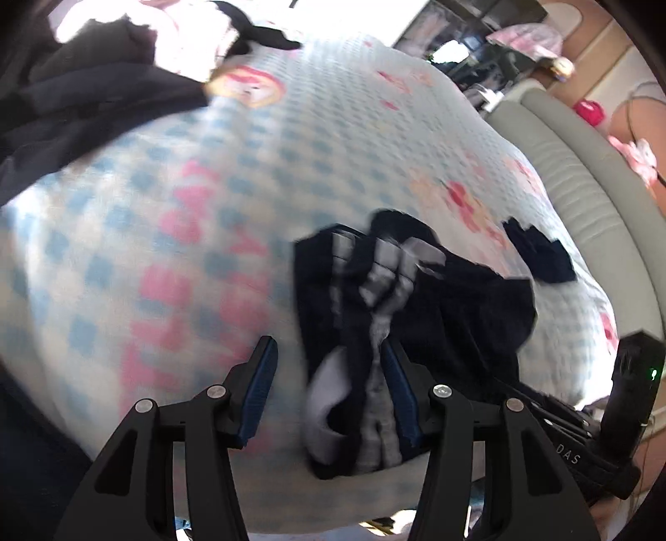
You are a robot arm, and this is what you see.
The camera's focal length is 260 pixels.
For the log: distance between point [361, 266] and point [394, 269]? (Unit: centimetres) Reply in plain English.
1.6 cm or so.
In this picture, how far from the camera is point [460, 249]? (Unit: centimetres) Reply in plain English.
The depth is 23.6 cm.
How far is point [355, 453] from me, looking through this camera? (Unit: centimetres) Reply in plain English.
The camera is 8.8 cm from point [355, 453].
